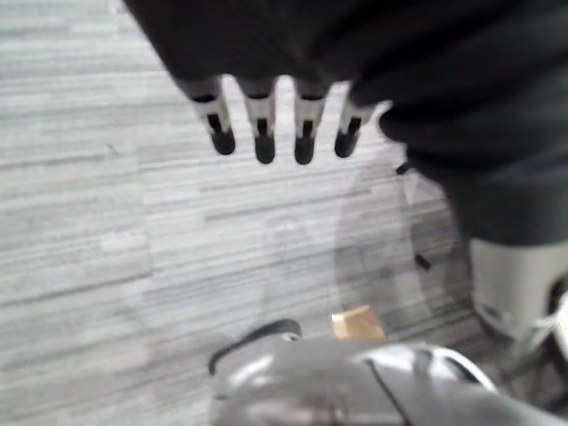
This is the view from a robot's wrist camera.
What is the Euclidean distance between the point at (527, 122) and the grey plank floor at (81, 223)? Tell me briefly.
About 57.3 cm apart.
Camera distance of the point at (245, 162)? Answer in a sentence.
The point at (245, 162) sits about 55.7 cm away.
